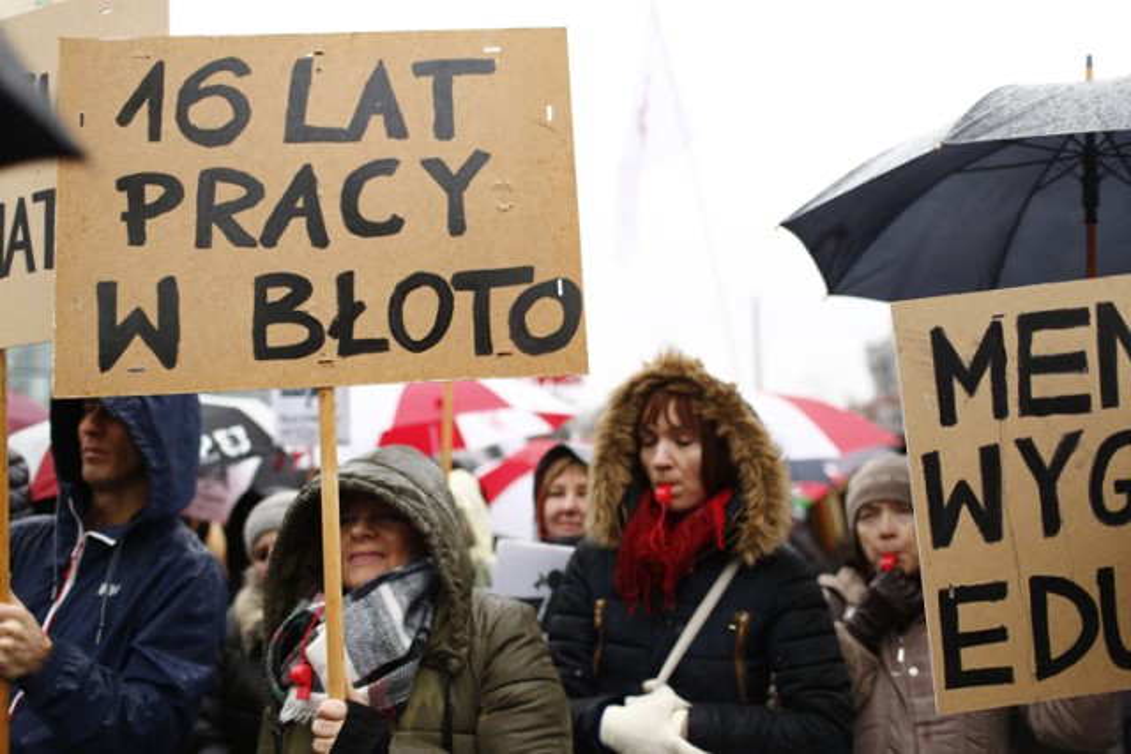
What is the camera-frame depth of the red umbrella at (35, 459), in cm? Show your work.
Edges: (26, 426), (53, 497)
Real size across the line of sight ~ 35.1 cm
Size in the image = sqrt((53 - 26)**2 + (497 - 426)**2) = 76 px
Focal length ~ 1290 px
Depth = focal length * real size / size in the image = 1290 * 35.1 / 76 = 595.8 cm
